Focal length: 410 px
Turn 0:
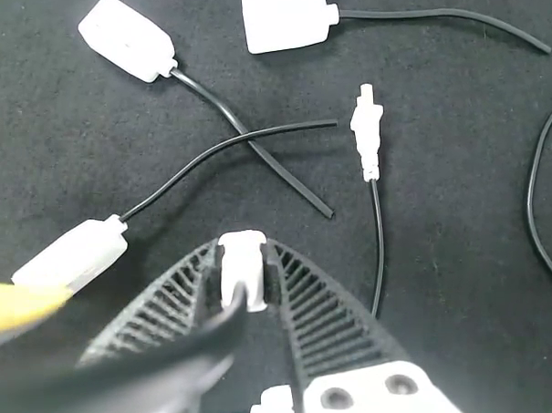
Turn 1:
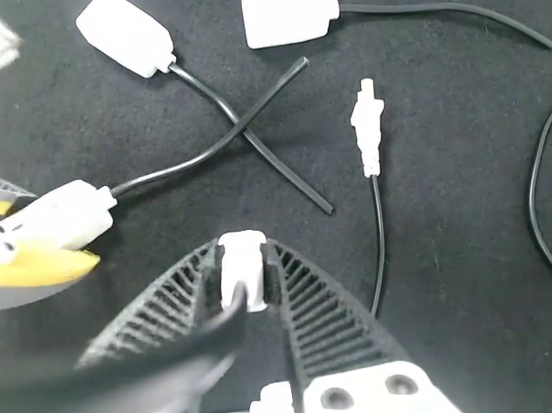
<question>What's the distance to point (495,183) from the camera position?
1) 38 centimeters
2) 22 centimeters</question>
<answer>2</answer>
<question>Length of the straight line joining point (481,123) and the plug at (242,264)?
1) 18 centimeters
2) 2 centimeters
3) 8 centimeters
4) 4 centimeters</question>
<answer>1</answer>
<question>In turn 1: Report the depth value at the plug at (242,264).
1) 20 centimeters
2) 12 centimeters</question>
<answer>2</answer>
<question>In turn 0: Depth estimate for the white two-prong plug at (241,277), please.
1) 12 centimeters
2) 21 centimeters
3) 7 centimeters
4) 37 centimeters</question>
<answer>1</answer>
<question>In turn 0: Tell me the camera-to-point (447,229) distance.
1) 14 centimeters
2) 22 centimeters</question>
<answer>2</answer>
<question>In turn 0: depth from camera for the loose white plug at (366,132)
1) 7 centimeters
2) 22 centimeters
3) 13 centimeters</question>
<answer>2</answer>
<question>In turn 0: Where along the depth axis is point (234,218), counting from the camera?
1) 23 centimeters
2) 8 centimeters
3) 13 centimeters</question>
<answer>1</answer>
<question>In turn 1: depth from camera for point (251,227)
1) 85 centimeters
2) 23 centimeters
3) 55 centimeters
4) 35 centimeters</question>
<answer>2</answer>
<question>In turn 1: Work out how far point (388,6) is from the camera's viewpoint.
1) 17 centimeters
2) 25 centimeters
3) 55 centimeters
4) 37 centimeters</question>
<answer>2</answer>
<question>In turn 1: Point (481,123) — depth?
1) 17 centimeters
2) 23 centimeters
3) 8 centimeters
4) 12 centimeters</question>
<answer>2</answer>
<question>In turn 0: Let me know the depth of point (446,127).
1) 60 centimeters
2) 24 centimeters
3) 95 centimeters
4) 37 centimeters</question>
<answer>2</answer>
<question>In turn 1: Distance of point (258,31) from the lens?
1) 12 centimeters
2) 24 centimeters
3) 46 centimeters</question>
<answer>2</answer>
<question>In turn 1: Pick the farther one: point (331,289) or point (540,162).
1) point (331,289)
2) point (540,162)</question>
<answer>2</answer>
